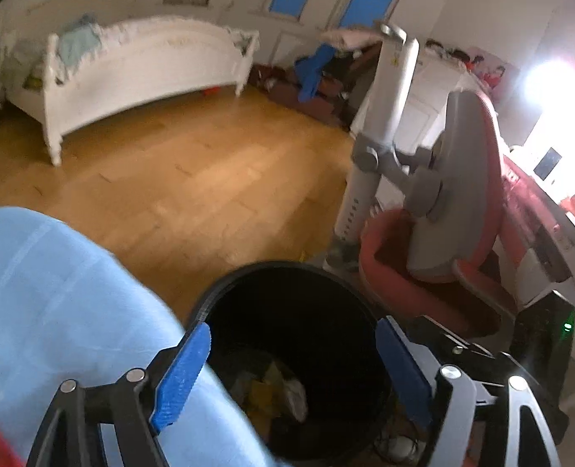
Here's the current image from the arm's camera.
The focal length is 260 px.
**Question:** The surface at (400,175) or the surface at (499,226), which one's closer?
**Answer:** surface at (499,226)

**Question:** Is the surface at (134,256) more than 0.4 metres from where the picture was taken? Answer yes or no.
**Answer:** Yes.

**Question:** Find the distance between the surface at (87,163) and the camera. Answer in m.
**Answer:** 0.998

